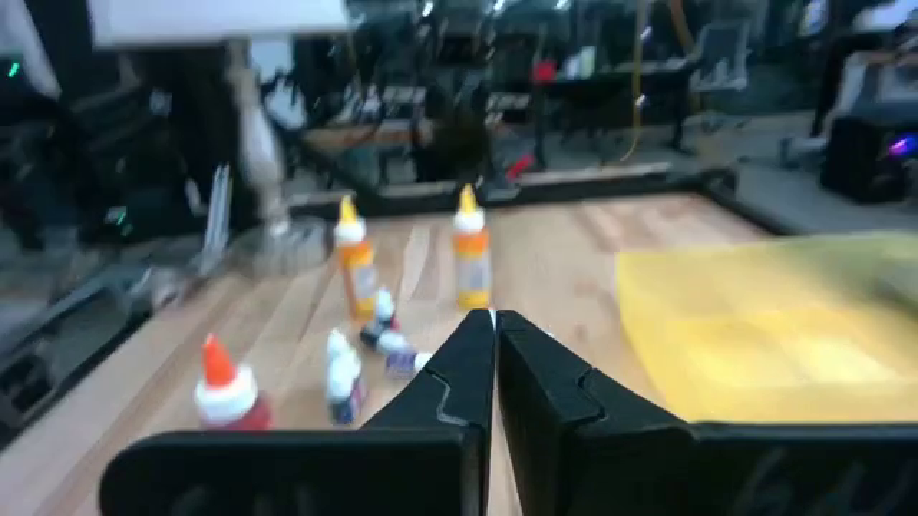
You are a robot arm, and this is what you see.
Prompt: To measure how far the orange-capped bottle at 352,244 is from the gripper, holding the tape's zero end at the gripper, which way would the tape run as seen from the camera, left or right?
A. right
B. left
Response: B

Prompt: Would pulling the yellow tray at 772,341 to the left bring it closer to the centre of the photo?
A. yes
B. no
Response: A

